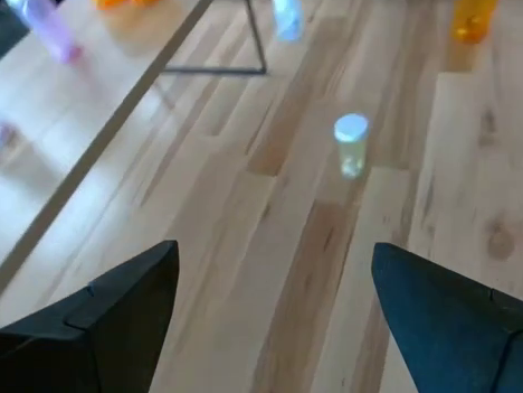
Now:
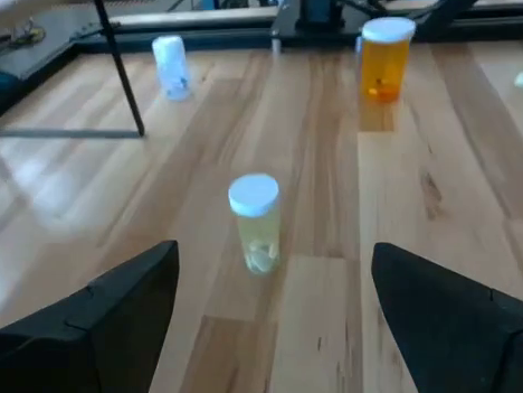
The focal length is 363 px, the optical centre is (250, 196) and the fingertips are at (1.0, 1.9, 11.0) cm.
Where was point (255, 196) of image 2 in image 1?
[351, 129]
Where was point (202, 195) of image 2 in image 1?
[312, 124]
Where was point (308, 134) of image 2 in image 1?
[397, 74]
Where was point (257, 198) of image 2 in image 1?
[352, 131]
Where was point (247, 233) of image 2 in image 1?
[344, 151]
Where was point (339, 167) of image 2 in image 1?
[417, 103]
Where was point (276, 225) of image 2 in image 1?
[364, 147]
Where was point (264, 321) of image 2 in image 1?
[350, 206]
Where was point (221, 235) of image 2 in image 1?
[325, 151]
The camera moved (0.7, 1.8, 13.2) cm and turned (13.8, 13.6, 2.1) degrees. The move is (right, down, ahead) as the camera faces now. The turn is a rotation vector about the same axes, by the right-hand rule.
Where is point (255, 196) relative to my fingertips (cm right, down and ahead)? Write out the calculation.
Match in image 1: (351, 129)
Lens distortion: small
Without the rotation = (351, 129) rotated by (-13.8, -13.6, -2.1) degrees = (260, 216)
Parallax in y = 216 - 196 = 20 px
Pixels from centre = 216 - 196 = 20 px
Depth = (focal length * move down - pixels from centre * move ahead) / parallax = (363 * 1.8 - 20 * 13.2) / 20 = (653.4 - 264) / 20 = 389.4 / 20 = 19.5 cm
Right of the camera = (x - centre x) * depth / focal length = (255 - 250) * 19.5 / 363 = 0.3 cm
Down from the camera = (y - centre y) * depth / focal length = (196 - 196) * 19.5 / 363 = 0.0 cm
Offset = (right, down, depth) - fingertips = (0.3, 0.0, 19.5) - (1.0, 1.9, 11.0) = (-0.7, -1.9, 8.5) cm
Between the fingers? no
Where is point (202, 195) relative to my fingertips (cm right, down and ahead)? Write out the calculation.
Match in image 1: (312, 124)
Lens distortion: small
Without the rotation = (312, 124) rotated by (-13.8, -13.6, -2.1) degrees = (223, 212)
Parallax in x = 223 - 202 = 21 px
Pixels from centre = 223 - 250 = -27 px
Depth = (focal length * move right - pixels from centre * move ahead) / parallax = (363 * 0.7 - (-27) * 13.2) / 21 = (254.1 - (-356.4)) / 21 = 610.5 / 21 = 29.1 cm
Right of the camera = (x - centre x) * depth / focal length = (202 - 250) * 29.1 / 363 = -3.8 cm
Down from the camera = (y - centre y) * depth / focal length = (195 - 196) * 29.1 / 363 = -0.1 cm
Offset = (right, down, depth) - fingertips = (-3.8, -0.1, 29.1) - (1.0, 1.9, 11.0) = (-4.8, -2.0, 18.1) cm
Between the fingers? no
